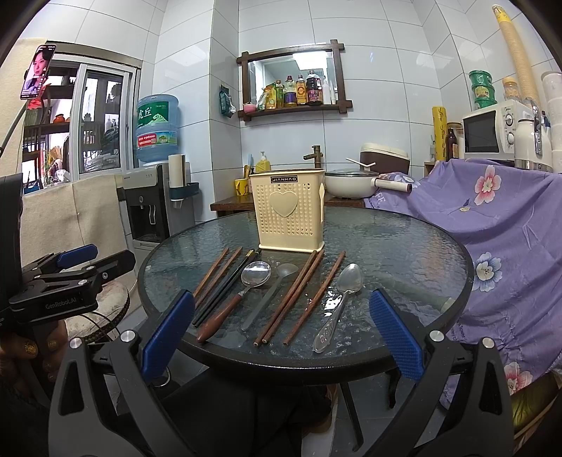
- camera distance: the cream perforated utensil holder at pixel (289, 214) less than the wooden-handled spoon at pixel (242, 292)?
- nope
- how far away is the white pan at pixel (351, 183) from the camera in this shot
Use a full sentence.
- The image puts the white pan at pixel (351, 183) at a depth of 37.5in.
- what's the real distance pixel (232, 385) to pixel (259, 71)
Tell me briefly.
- The 3D distance between pixel (232, 385) and pixel (259, 71) comes to 69.0in.
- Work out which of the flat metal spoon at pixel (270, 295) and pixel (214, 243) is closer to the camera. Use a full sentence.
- In this photo, of the flat metal spoon at pixel (270, 295) and pixel (214, 243), the one closer to the camera is the flat metal spoon at pixel (270, 295).
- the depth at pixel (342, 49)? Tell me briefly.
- In this image, the depth of pixel (342, 49) is roughly 42.5in.
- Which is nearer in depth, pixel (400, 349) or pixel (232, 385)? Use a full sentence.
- Pixel (400, 349) and pixel (232, 385) differ in depth, and the closer of them is pixel (400, 349).
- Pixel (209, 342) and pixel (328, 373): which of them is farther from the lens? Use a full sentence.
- When pixel (209, 342) and pixel (328, 373) are compared by camera distance, the farther is pixel (209, 342).
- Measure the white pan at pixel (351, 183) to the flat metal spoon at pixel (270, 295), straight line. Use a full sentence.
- The segment joining the white pan at pixel (351, 183) and the flat metal spoon at pixel (270, 295) has a length of 31.5in.
